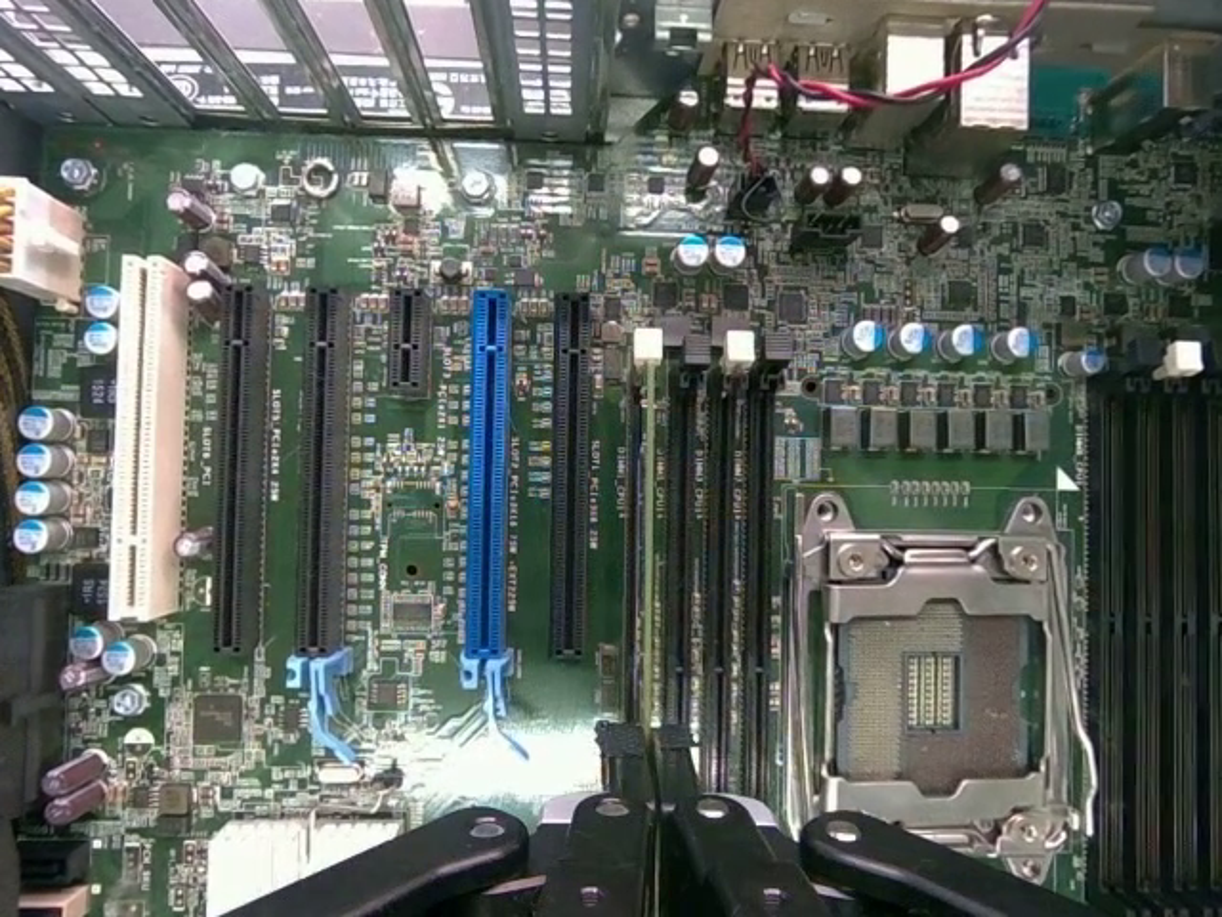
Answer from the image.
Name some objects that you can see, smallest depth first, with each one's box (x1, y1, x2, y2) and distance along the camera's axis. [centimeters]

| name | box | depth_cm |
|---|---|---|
| red and black wire | [737, 0, 1050, 170] | 18.1 |
| green computer motherboard | [31, 130, 1218, 917] | 19.1 |

